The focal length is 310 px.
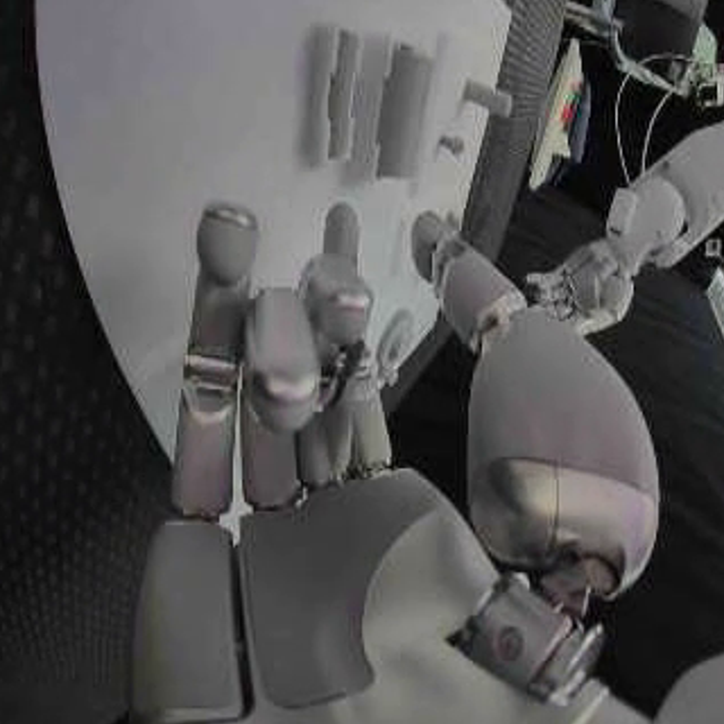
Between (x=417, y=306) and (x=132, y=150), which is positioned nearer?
(x=132, y=150)

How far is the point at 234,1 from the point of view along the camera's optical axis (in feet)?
0.235

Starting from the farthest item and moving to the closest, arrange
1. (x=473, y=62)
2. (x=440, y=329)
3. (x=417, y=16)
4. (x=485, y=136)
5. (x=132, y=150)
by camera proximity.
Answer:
1. (x=440, y=329)
2. (x=485, y=136)
3. (x=473, y=62)
4. (x=417, y=16)
5. (x=132, y=150)

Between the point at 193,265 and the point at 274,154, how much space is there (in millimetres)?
56

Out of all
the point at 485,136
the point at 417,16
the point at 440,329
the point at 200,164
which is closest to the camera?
the point at 200,164

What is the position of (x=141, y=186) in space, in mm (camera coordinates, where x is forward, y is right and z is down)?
(86, -83, -47)

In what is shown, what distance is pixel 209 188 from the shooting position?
10.9 centimetres

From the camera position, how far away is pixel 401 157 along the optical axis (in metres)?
0.151

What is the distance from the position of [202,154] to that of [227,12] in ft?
0.150

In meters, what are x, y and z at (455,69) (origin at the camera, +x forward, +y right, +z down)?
(0.184, 0.073, -0.186)

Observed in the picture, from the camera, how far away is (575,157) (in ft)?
3.948

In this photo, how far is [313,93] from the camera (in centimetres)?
11.9

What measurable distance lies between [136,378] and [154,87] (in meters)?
0.101

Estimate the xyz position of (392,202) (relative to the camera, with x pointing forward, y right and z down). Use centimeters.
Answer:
(21.7, 2.3, -9.8)

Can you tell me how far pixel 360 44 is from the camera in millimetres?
119

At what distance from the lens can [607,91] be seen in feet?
3.967

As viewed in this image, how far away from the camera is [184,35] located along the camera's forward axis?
68 mm

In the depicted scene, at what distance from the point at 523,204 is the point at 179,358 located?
1.977 m

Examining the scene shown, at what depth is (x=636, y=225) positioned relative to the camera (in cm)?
26.1

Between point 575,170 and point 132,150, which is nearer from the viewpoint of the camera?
point 132,150

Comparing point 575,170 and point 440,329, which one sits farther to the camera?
point 575,170

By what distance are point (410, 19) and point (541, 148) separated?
4.458 feet

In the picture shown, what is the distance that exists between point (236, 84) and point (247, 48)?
0.013m
